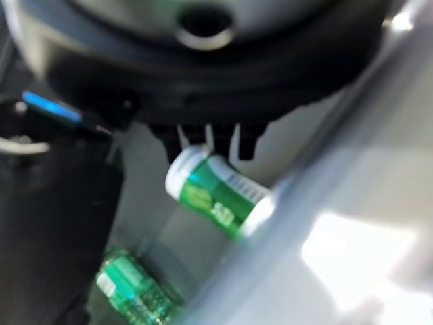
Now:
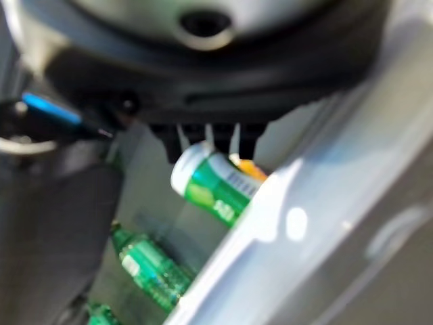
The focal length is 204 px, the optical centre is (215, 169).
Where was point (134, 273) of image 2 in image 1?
[109, 294]
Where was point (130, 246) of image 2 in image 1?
[107, 263]
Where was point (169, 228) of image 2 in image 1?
[152, 243]
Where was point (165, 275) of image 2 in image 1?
[144, 296]
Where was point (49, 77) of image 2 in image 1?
on the gripper
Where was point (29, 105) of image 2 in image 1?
on the gripper
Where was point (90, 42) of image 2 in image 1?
on the gripper
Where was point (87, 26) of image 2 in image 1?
on the gripper
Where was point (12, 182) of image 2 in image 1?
on the gripper
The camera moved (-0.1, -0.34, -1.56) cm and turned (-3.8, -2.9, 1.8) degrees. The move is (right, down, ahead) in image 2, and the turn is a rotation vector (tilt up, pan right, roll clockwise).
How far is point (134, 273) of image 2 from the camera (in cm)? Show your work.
In image 1: (109, 294)
Lens distortion: small
With the camera's turn undone = (109, 294) rotated by (3.8, 2.9, -1.8) degrees = (129, 276)
Shift in x = 129 − 134 = -5 px, too small to triangulate
Depth by eye ≈ 32.8 cm
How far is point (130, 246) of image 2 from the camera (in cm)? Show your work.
In image 1: (107, 263)
Lens distortion: small
With the camera's turn undone = (107, 263) rotated by (3.8, 2.9, -1.8) degrees = (125, 248)
Shift in x = 125 − 130 = -5 px, too small to triangulate
Depth by eye ≈ 34.5 cm
